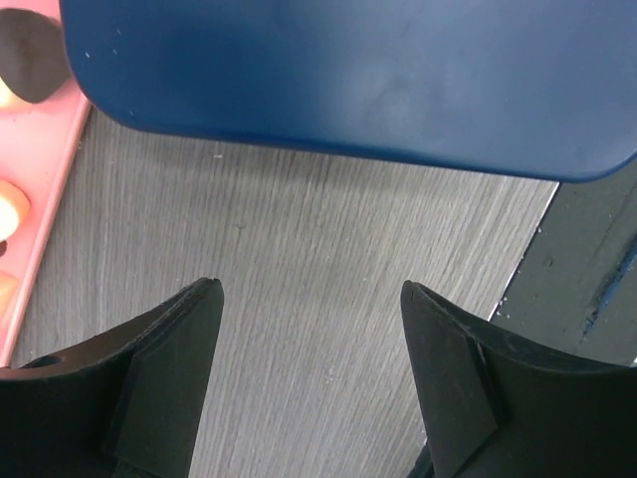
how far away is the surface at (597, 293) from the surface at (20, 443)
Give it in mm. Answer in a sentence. The vector from the surface at (20, 443) to the surface at (597, 293) has a length of 272 mm.
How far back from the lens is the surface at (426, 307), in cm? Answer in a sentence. The distance between the lens and the surface at (426, 307) is 11.9 cm.
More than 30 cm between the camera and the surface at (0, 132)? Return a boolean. false
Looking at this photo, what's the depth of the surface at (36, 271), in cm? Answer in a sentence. The surface at (36, 271) lies at roughly 20.6 cm from the camera.
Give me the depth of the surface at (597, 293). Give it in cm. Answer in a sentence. The estimated depth of the surface at (597, 293) from the camera is 23.0 cm.
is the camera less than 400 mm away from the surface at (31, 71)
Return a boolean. true
